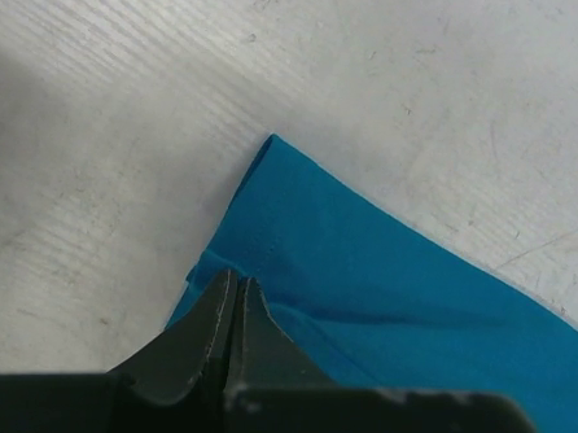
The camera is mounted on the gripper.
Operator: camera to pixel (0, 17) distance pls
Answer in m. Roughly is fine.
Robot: 0.17 m
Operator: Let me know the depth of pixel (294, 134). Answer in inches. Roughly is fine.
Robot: 8 in
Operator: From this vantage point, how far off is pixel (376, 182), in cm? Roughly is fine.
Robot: 21 cm
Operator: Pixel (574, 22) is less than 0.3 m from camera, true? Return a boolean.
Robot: true
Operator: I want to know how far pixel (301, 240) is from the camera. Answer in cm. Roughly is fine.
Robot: 21 cm
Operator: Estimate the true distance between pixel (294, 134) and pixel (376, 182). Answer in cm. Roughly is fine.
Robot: 4 cm
